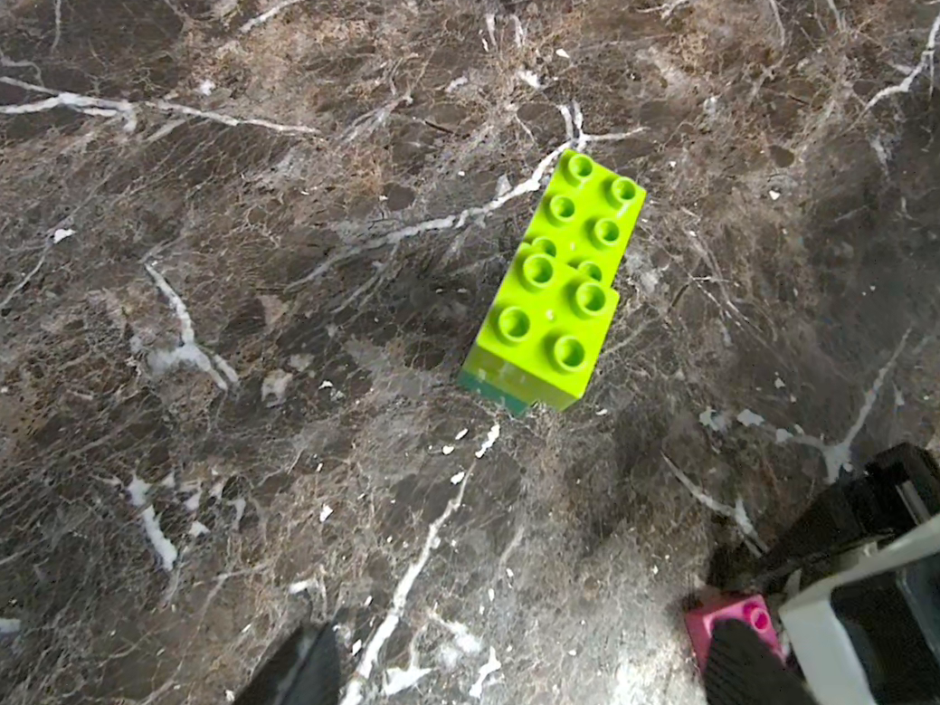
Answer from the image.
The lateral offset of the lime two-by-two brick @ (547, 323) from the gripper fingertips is 1.0 centimeters to the right.
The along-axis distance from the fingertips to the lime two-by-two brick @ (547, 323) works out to 8.2 centimeters.
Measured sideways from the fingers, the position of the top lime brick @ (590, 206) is 2.6 centimeters to the right.
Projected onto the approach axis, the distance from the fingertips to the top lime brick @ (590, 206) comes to 13.0 centimeters.
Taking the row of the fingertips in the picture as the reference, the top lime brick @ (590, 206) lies above it.
